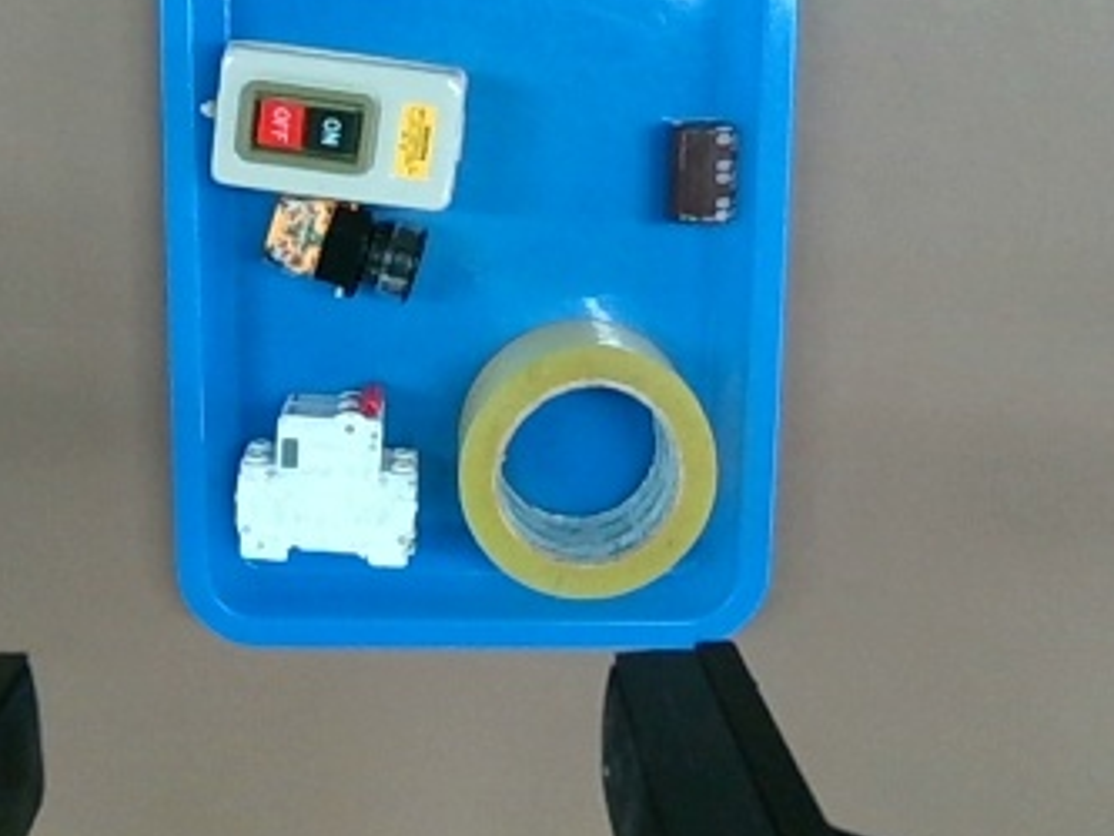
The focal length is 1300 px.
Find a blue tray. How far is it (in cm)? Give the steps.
Pixel: (607, 15)
Endpoints: (168, 269), (784, 269)
Span in pixels = 784 − 168 = 616 px
Real span ≈ 26.3 cm
Depth = focal length × real span / span in pixels = 1300 × 26.3 / 616 = 55.5 cm
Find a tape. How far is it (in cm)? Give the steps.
Pixel: (613, 550)
Endpoints: (588, 319), (588, 596)
Span in pixels = 596 − 319 = 277 px
Real span ≈ 11.9 cm
Depth = focal length × real span / span in pixels = 1300 × 11.9 / 277 = 55.8 cm
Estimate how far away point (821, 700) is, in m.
0.620
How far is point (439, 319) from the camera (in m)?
0.588
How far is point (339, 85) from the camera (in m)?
0.518
